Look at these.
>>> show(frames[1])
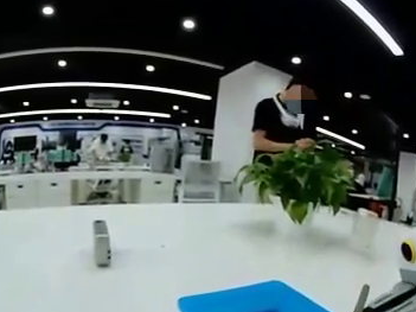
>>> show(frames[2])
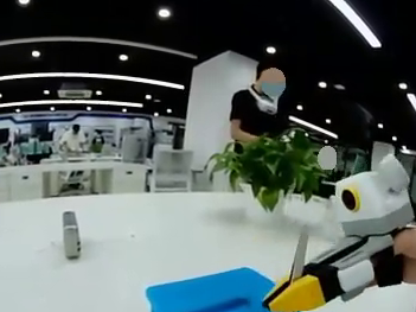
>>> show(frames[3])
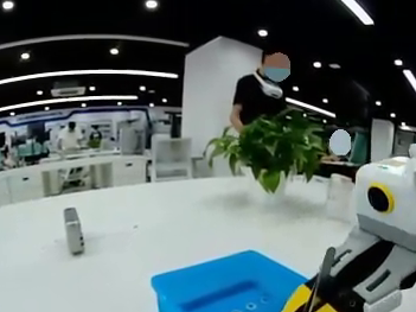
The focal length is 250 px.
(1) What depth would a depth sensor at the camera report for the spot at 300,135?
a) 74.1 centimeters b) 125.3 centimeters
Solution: a
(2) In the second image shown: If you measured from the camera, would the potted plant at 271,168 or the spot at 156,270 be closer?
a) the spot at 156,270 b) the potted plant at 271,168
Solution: a
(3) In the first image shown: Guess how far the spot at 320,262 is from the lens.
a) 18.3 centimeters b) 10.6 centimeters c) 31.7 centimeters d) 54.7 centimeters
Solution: d
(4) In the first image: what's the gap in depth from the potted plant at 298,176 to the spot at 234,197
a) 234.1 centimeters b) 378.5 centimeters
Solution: a
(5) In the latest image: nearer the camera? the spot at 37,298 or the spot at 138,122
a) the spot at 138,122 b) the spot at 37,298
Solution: b
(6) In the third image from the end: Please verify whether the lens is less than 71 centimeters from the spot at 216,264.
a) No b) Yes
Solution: b
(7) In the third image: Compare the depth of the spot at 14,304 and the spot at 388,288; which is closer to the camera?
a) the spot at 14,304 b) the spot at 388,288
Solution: b
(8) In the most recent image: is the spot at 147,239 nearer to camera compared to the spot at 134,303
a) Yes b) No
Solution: b
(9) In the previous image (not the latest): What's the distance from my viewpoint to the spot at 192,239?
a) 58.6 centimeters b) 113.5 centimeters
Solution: a
